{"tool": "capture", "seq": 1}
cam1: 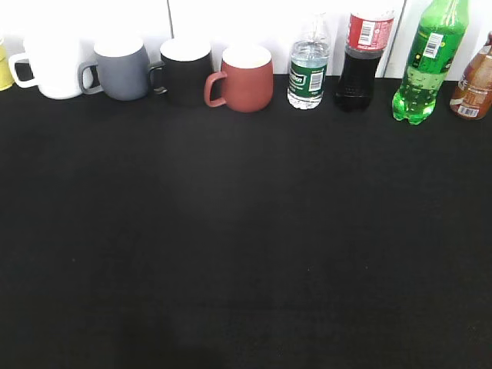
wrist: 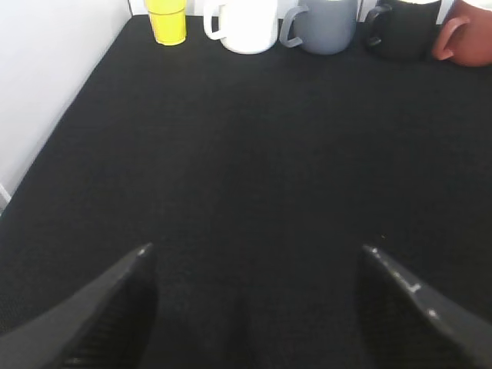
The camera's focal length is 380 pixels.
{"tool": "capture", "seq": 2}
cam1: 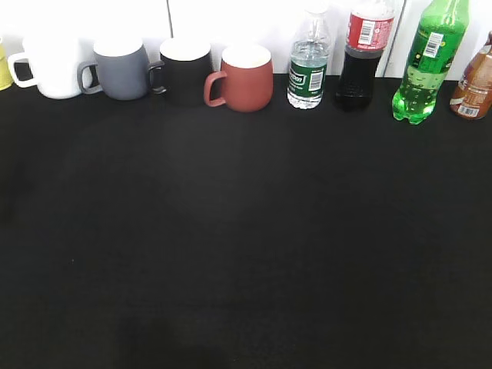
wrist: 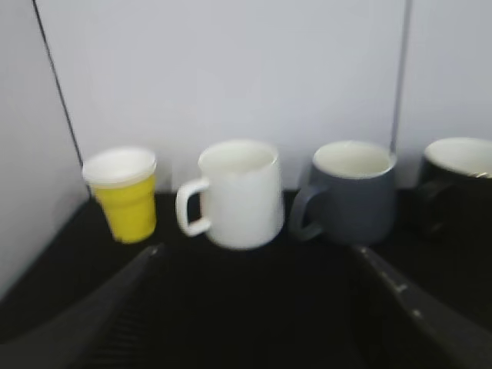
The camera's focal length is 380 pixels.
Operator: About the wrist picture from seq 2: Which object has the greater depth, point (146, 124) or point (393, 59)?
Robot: The more distant is point (146, 124).
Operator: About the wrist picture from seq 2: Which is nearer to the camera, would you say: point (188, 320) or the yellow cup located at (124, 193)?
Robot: Point (188, 320).
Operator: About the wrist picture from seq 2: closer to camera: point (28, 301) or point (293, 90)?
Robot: That would be point (28, 301).
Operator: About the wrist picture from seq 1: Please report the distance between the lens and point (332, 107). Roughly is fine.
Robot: About 441 millimeters.
